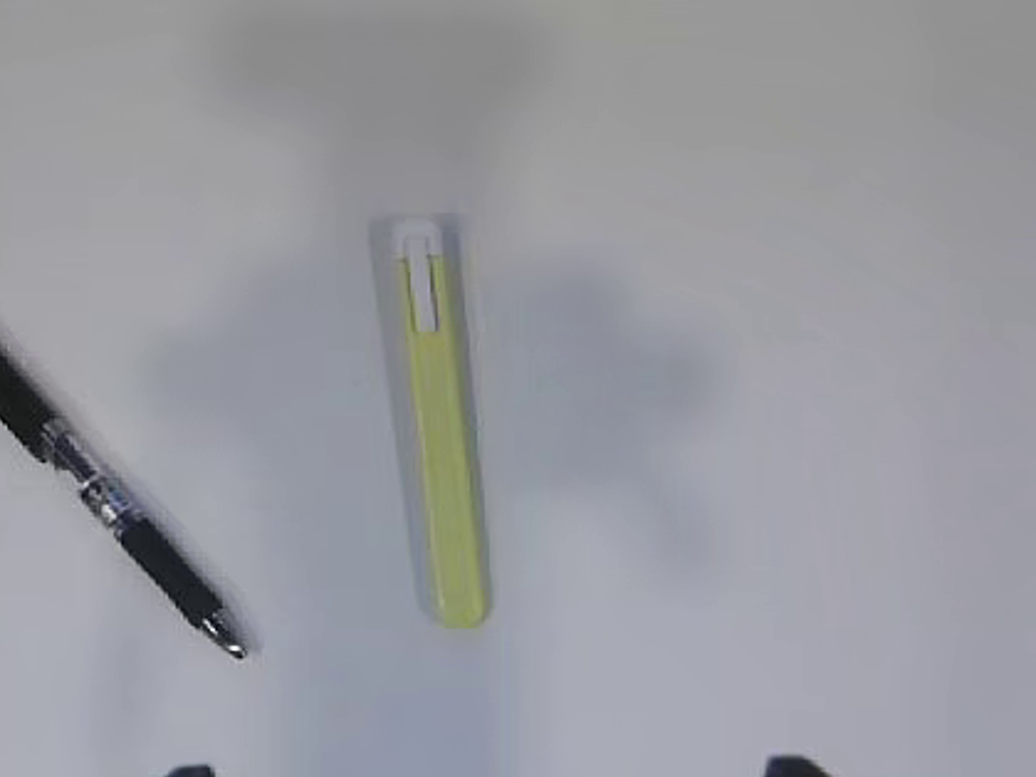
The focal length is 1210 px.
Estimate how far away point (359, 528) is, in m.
0.384
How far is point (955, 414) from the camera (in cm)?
37.0
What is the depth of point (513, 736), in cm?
37.6
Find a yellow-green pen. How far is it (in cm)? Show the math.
Position in the image: (438, 379)
Endpoints: (421, 218), (463, 626)
Size in the image = sqrt((463 - 421)^2 + (626 - 218)^2) = 410 px
Actual size: about 12.8 cm
Depth = focal length * actual size / size in the image = 1210 * 12.8 / 410 = 37.8 cm
